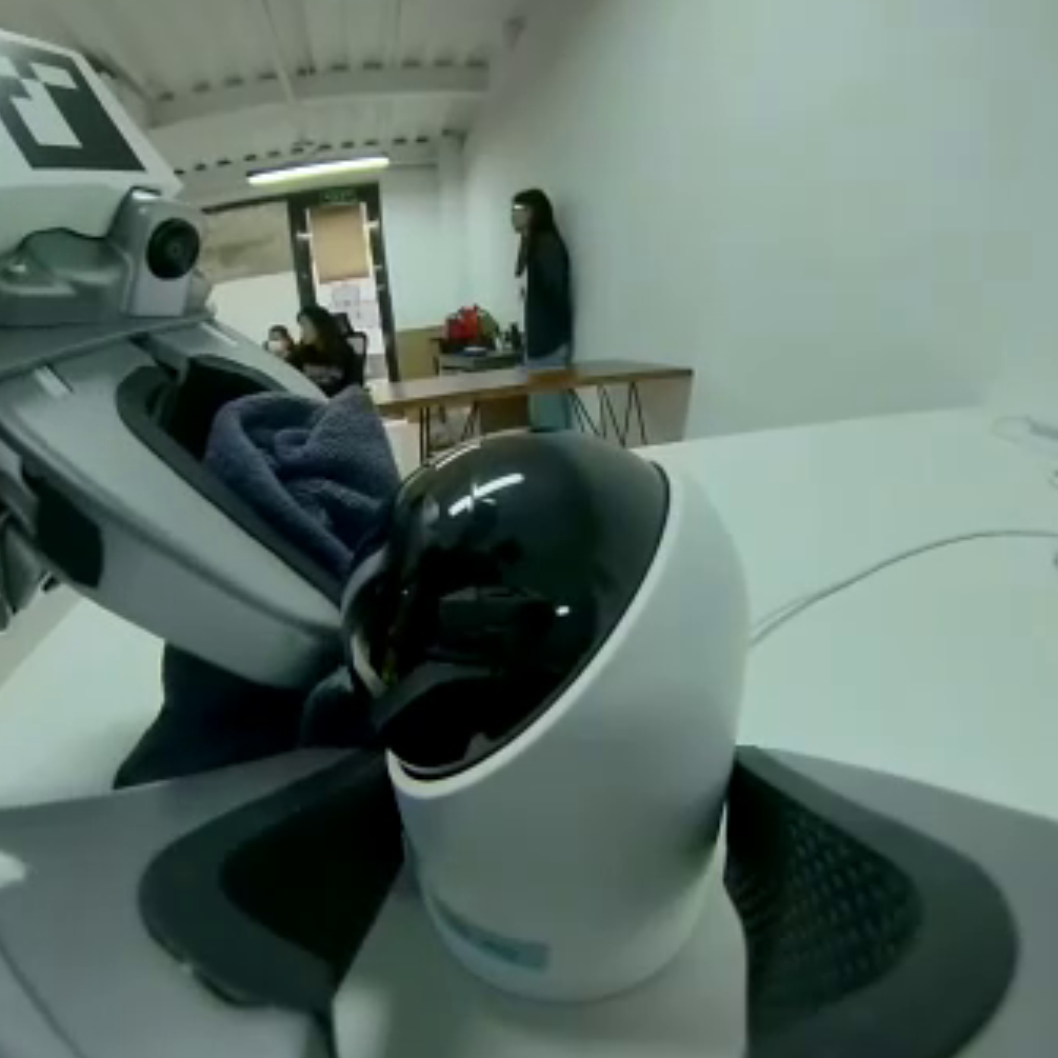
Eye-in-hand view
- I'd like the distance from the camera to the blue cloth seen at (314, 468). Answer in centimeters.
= 10.6
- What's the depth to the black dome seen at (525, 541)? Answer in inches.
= 2.4
